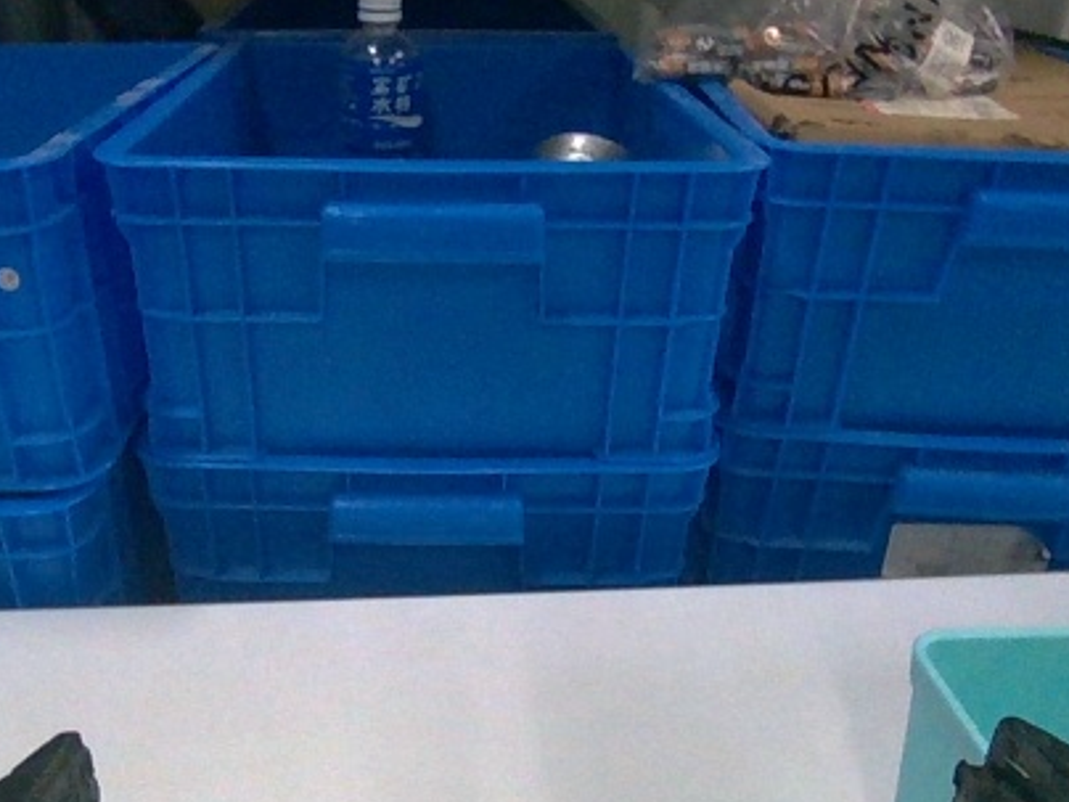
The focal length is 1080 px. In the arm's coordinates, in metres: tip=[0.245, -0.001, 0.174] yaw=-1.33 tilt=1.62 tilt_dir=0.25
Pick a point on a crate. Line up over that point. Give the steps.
Crate: pixel (480, 300)
Where the gripper would land: below the picture
Gap right in the picture ≈ 0.009 m
Gap up in the picture ≈ 0.433 m
Picture right, in the arm's axes = (cos(yaw), sin(yaw)) = (cos(-1.33), sin(-1.33)) = (0.238, -0.971)
Picture up, in the arm's axes = (-sin(yaw), cos(yaw)) = (0.971, 0.238)
Move = gap right × picture right + gap up × picture up = 0.009 × (0.238, -0.971) + 0.433 × (0.971, 0.238) = (0.423, 0.094) m
Goal = tip + move = (0.245, -0.001) + (0.423, 0.094) = (0.668, 0.093) m
Distance to move = √(0.423² + 0.094²) = 0.433 m
Lined up to begin with (within 0.02 m)? 0.433 ≥ 0.02, so no
